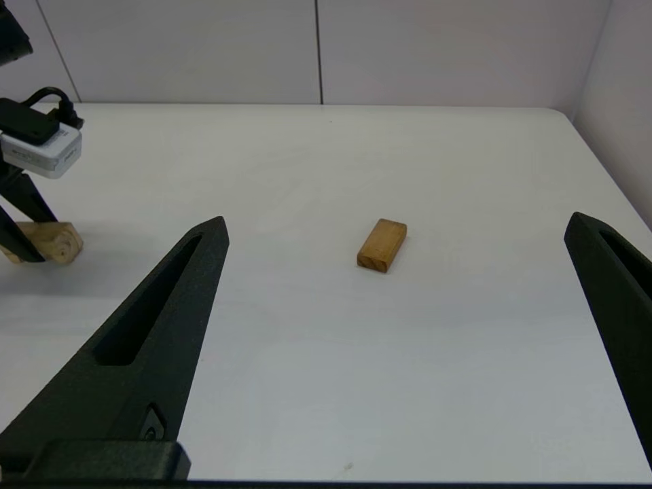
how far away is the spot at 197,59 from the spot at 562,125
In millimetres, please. 522
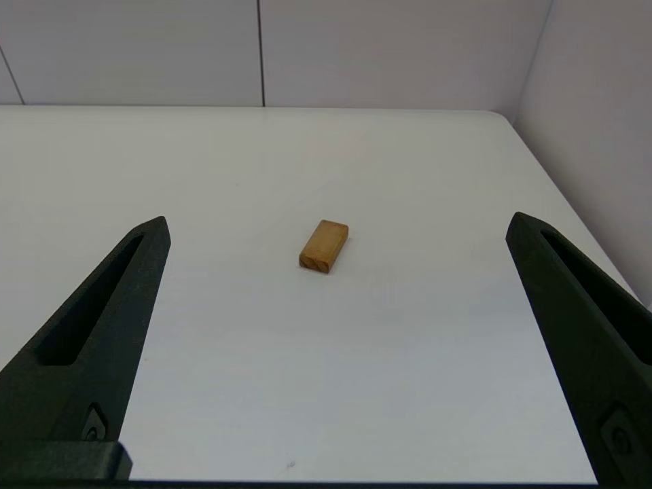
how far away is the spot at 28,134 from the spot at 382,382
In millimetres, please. 574
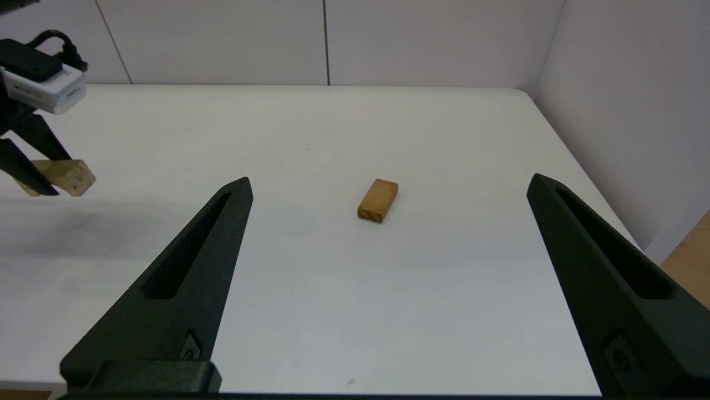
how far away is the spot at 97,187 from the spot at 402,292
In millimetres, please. 379
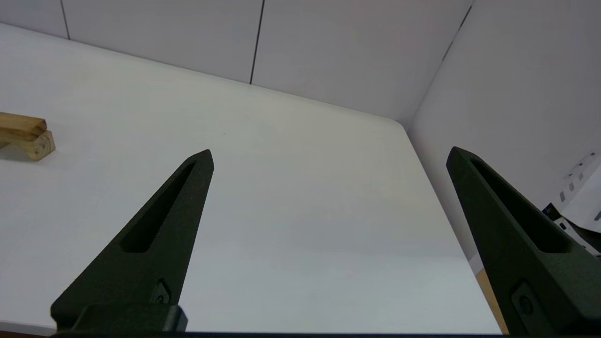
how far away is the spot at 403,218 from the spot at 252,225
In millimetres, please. 214
